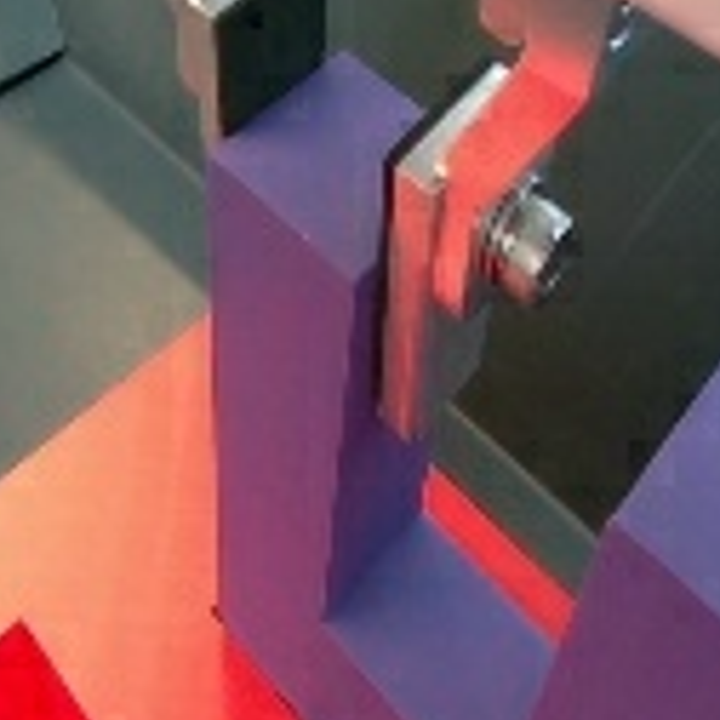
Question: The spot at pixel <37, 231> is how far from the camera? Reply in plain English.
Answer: Roughly 36.7 centimeters from the viewpoint.

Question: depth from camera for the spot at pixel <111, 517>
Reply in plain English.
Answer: Looks like 22.0 centimeters.

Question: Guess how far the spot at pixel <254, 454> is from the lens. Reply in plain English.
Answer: I'd say 16.5 centimeters.

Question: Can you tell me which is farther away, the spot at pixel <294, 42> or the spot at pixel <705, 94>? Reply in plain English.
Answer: The spot at pixel <705, 94>.

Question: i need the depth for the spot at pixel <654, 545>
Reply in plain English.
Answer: Looks like 10.9 centimeters.

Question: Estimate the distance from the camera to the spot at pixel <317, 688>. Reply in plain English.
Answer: 18.2 centimeters or so.

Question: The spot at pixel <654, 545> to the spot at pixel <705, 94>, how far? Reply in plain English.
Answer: Straight line: 16.4 centimeters.

